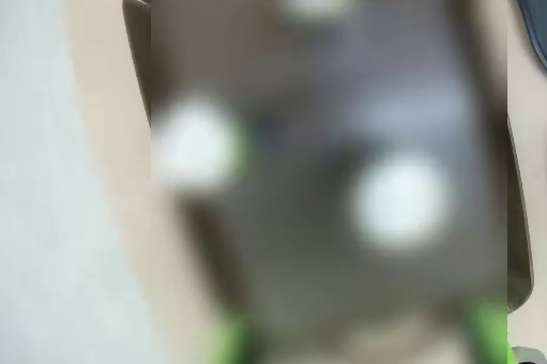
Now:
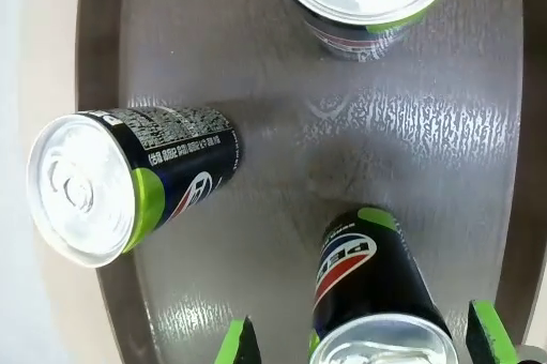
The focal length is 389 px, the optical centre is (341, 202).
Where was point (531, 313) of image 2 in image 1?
[520, 187]
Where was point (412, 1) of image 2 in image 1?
out of view
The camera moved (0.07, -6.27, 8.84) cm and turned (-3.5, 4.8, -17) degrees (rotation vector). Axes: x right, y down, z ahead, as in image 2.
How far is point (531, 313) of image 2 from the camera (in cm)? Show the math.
In image 1: (520, 187)
Lens distortion: too large to triangulate
Depth: about 22.5 cm
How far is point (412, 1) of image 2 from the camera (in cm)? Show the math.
In image 1: out of view, so can't triangulate
Depth: about 9.2 cm
